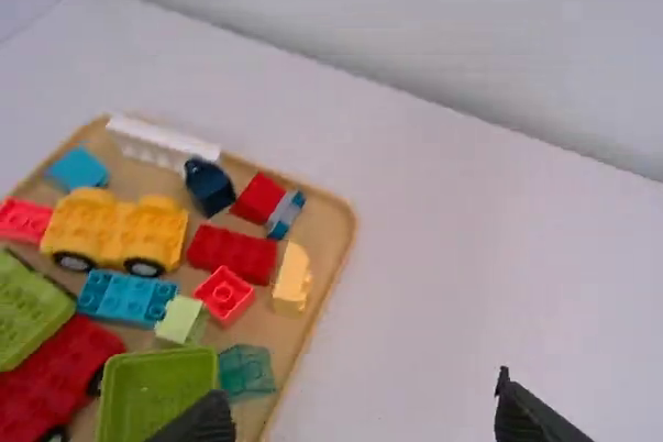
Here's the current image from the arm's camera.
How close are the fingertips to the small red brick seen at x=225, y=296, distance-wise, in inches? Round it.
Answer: 10
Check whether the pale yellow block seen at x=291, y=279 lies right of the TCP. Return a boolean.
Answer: false
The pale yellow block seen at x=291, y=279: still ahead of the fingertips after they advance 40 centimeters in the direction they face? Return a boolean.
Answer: false
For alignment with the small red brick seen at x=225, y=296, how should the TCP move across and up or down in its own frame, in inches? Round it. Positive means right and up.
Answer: (-4, -4)
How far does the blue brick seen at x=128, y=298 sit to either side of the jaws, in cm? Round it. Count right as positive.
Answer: -17
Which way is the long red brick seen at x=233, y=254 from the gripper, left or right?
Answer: left
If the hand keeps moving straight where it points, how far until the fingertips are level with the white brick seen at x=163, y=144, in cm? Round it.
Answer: 29
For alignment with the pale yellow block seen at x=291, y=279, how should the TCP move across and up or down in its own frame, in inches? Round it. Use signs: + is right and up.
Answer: (-2, -3)
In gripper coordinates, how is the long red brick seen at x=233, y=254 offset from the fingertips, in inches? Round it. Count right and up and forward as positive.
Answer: (-4, -3, 9)
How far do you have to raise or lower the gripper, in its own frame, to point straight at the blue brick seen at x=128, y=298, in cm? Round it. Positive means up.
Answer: -9
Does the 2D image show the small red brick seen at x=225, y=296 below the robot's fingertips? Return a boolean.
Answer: false
